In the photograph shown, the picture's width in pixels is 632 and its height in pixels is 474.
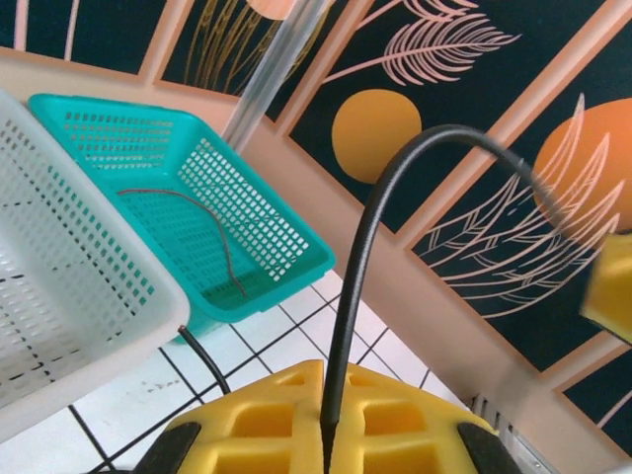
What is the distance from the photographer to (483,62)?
63.2 cm

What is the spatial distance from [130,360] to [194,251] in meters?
0.29

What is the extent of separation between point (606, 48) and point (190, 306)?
2.159 feet

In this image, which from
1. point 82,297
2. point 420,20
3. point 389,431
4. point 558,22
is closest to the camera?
point 389,431

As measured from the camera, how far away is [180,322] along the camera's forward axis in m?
0.32

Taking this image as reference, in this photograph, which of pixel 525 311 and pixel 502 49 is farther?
pixel 525 311

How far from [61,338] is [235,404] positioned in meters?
0.37

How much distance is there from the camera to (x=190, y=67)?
669 millimetres

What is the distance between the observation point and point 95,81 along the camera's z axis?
0.56 m

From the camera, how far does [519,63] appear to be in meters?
0.61

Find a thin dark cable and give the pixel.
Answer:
(224, 242)

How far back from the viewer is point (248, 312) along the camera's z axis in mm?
375

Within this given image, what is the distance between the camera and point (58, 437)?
1.001 feet

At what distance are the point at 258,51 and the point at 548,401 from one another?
83.3 cm

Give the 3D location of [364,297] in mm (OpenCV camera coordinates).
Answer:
(105, 121, 807)

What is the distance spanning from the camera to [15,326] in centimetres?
34.2

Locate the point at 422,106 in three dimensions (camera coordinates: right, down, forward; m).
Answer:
(0.192, -0.236, 0.692)

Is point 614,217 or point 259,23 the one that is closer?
point 614,217
